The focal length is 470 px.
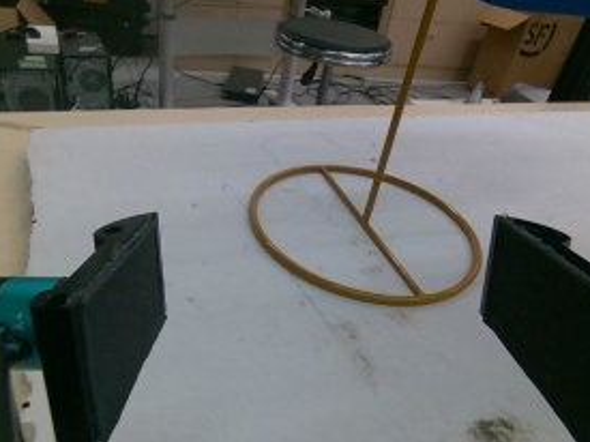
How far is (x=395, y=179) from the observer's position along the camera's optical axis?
39.2cm

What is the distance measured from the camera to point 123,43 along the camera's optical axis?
8.315 ft

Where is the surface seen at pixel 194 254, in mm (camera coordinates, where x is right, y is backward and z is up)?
(-60, -277, -20)

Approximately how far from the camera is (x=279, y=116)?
501 mm

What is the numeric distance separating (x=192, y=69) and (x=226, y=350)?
2.535m

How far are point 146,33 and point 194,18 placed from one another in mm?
351

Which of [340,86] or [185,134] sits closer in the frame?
[185,134]

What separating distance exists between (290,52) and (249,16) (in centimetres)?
142.4

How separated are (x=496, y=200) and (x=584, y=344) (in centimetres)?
35.3

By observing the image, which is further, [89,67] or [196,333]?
[89,67]

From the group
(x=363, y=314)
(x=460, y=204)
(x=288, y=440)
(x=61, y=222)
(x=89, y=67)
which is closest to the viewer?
(x=288, y=440)

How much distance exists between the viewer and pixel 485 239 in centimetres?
34.5

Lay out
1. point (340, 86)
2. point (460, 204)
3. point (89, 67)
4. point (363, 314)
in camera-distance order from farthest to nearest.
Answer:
point (340, 86), point (89, 67), point (460, 204), point (363, 314)

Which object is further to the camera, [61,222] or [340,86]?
[340,86]

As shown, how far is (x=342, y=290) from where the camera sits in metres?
0.267

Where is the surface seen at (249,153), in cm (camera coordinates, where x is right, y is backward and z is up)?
(-3.9, -40.1, 5.8)

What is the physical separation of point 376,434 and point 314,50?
3.555 ft

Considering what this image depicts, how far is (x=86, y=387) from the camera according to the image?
0.067 m

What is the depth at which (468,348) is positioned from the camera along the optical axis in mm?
249

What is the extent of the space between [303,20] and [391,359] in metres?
1.289

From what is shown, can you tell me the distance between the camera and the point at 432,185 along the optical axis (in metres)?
0.404

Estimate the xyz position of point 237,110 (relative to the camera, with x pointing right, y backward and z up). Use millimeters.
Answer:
(-64, -508, 121)

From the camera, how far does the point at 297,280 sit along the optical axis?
27.3cm
